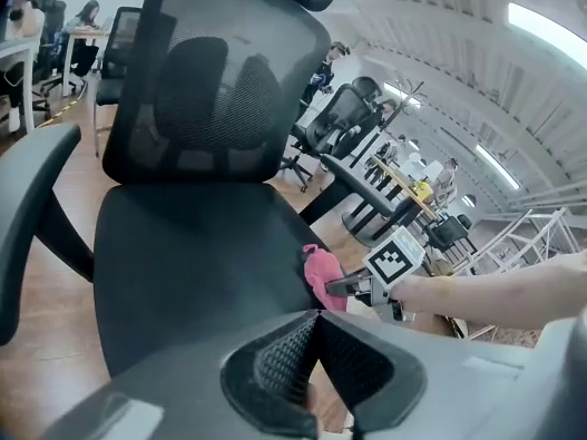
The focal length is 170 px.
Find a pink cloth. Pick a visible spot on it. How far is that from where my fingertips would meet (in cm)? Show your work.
Where the fingertips would meet: pixel (326, 310), depth ≈ 11.0 cm
Pink cloth: pixel (321, 269), depth ≈ 36.4 cm
Ahead = object depth - fingertip depth = 36.4 - 11.0 = 25.4 cm
Right of the fingertips ≈ 0.7 cm
Down from the fingertips ≈ 2.6 cm
Straight-line distance = √(ahead² + right² + down²) = √(25.4² + 0.7² + 2.6²) = 25.5 cm
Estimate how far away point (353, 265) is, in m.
1.36
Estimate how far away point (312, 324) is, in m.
0.10
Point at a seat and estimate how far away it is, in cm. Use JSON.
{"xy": [346, 110], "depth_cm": 116.8}
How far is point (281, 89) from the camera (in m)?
0.35
